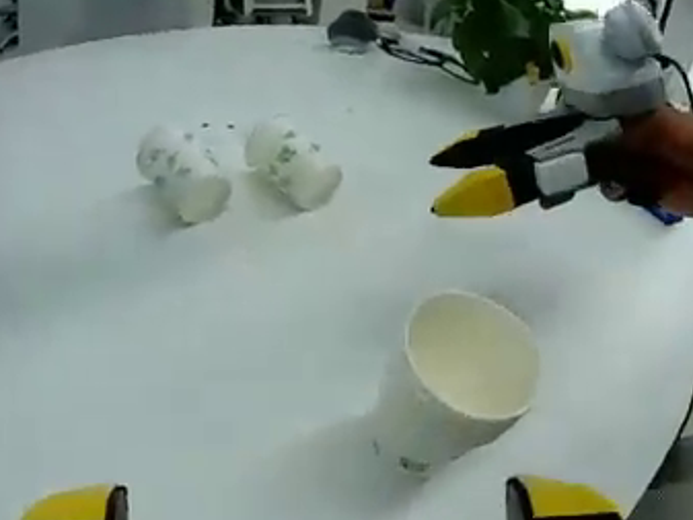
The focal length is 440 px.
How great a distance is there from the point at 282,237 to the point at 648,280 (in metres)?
0.49

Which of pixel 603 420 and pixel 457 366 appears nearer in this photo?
pixel 457 366

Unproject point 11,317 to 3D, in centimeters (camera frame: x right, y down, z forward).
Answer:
(-26.3, 4.2, 26.6)

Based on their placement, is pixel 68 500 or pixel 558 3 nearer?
pixel 68 500

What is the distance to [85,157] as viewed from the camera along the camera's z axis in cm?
44.0

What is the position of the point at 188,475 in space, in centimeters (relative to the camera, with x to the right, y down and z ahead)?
(-9.2, 12.7, 22.2)

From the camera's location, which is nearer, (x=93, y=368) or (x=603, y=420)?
(x=93, y=368)

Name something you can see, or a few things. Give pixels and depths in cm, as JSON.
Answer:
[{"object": "round white table", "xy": [15, 327], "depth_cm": 26.1}]

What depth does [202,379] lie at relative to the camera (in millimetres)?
274

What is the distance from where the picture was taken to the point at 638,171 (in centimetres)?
25.4

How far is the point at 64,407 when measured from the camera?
0.754 feet

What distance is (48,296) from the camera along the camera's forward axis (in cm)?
28.9

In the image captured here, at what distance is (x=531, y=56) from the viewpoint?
68.9 cm

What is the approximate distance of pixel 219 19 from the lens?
8.767 ft

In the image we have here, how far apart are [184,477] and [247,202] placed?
10.93 inches

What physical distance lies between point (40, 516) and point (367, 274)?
1.079ft

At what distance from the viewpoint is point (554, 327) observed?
0.38 meters

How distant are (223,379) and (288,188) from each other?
20.6 cm
